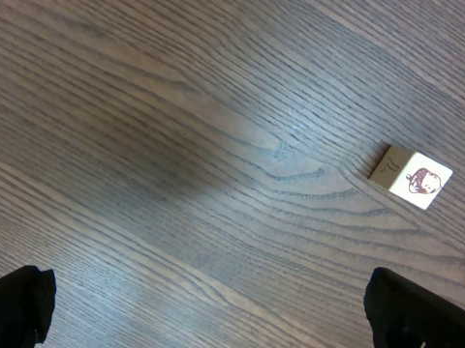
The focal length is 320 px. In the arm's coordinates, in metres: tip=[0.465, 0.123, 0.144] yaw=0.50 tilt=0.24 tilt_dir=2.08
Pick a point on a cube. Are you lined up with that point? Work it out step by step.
Cube: pixel (408, 173)
Spot straight below the gripper: (197, 178)
Gap right in the picture ≈ 0.138 m
Gap up in the picture ≈ 0.011 m
Picture right, in the arm's axes = (cos(yaw), sin(yaw)) = (cos(0.50), sin(0.50)) = (0.878, 0.479)
Picture up, in the arm's axes = (-sin(yaw), cos(yaw)) = (-0.479, 0.878)
Move = gap right * picture right + gap up * picture up = 0.138 * (0.878, 0.479) + 0.011 * (-0.479, 0.878) = (0.116, 0.076) m
New position = tip + move = (0.465, 0.123) + (0.116, 0.076) = (0.581, 0.199) m
Distance to move = sqrt(0.116^2 + 0.076^2) = 0.139 m
Lined up (within 0.02 m)? 0.139 >= 0.02, so no
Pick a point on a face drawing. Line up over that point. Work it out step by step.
Face drawing: pixel (425, 184)
Spot straight below the gripper: (197, 178)
Gap right in the picture ≈ 0.151 m
Gap up in the picture ≈ 0.004 m
Picture right, in the arm's axes = (cos(yaw), sin(yaw)) = (cos(0.50), sin(0.50)) = (0.878, 0.479)
Picture up, in the arm's axes = (-sin(yaw), cos(yaw)) = (-0.479, 0.878)
Move = gap right * picture right + gap up * picture up = 0.151 * (0.878, 0.479) + 0.004 * (-0.479, 0.878) = (0.131, 0.076) m
New position = tip + move = (0.465, 0.123) + (0.131, 0.076) = (0.596, 0.199) m
Distance to move = sqrt(0.131^2 + 0.076^2) = 0.151 m
Lined up already (within 0.02 m)? 0.151 >= 0.02, so no
